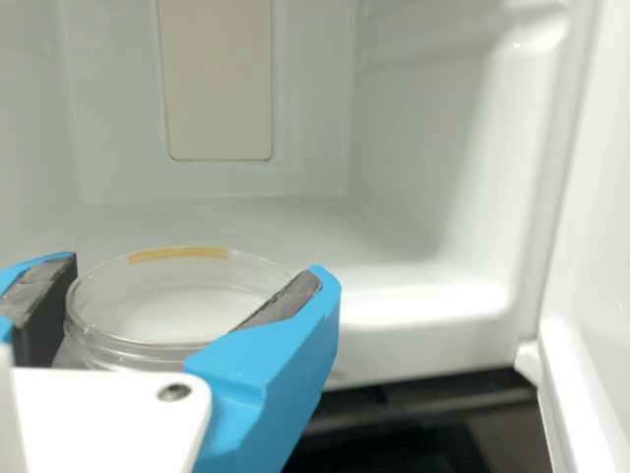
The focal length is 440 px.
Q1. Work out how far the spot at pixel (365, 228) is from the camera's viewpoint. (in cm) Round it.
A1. 35 cm

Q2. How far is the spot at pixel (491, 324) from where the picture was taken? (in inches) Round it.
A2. 9 in

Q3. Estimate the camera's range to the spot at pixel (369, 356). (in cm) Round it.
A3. 22 cm

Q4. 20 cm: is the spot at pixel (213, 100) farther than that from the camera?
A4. yes

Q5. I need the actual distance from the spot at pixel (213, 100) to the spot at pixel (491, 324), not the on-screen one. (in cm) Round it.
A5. 31 cm

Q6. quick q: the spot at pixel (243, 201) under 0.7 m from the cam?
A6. yes

